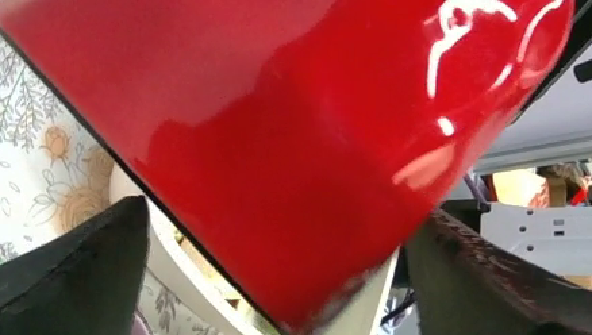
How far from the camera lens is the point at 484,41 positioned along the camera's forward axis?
3.97 inches

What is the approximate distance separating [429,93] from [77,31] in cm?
5.8

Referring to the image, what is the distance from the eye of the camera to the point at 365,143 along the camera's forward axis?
3.70 inches

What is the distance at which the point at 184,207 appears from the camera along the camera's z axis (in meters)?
0.091

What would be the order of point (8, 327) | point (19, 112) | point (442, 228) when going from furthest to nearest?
point (19, 112) > point (442, 228) > point (8, 327)

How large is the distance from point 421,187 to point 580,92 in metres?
0.807

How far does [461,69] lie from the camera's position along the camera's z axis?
0.328 feet

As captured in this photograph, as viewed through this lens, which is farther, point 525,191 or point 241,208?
point 525,191

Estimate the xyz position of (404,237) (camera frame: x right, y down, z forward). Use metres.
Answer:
(0.019, 0.012, 0.106)

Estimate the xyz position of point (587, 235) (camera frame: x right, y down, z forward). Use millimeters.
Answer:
(242, 56, 491)

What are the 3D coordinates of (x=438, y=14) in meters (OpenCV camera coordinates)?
(0.024, -0.026, 0.097)

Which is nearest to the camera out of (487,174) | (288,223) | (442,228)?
(288,223)

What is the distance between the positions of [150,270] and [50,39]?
13.69 inches

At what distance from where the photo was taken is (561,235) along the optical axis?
0.503 m

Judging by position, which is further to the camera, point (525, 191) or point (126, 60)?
point (525, 191)

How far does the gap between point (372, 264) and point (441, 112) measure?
2.9 centimetres

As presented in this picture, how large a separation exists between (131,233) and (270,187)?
2.00 inches

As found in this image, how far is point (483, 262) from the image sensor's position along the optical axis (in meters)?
0.098

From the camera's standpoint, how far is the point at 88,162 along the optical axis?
40.5cm

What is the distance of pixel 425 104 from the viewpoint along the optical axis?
0.322ft

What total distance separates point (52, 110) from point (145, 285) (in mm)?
142

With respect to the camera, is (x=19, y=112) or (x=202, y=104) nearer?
(x=202, y=104)

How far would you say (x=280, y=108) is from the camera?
90mm
